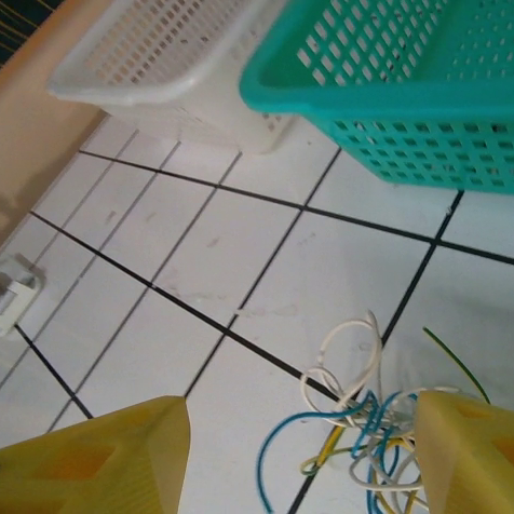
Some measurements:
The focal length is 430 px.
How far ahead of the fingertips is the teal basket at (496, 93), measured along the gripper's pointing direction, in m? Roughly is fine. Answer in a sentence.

Measured along the approach axis, the fingertips are short of the teal basket at (496, 93) by 0.07 m.

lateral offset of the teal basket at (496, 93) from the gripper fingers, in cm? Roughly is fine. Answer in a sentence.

The left/right gap between the gripper fingers and the teal basket at (496, 93) measures 6 cm right.

